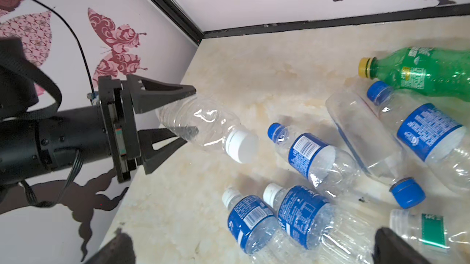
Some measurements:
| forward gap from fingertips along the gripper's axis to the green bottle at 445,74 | 21.7 centimetres. |
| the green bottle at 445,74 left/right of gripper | Right. |
